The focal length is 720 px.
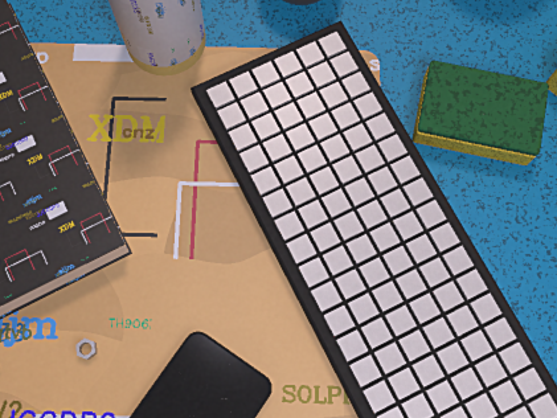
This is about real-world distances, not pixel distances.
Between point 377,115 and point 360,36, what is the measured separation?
7.7 centimetres

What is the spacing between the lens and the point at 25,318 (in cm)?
51.0

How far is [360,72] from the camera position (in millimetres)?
553

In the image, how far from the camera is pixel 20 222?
0.500 meters

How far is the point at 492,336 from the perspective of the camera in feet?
1.618

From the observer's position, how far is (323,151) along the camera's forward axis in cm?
53.4

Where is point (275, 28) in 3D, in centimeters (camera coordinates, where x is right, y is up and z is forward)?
(-0.2, 14.4, 57.9)

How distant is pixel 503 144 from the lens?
1.717 feet

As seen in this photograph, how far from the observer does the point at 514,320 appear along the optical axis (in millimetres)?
500

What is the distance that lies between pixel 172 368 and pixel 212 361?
0.090ft

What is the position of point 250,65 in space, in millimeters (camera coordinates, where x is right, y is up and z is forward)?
(-21, 110, 553)

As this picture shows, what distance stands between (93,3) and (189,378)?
0.310 m

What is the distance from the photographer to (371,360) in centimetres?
48.8

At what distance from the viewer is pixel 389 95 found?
0.563 metres

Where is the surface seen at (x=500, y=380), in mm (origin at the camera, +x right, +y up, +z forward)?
(151, -116, 488)
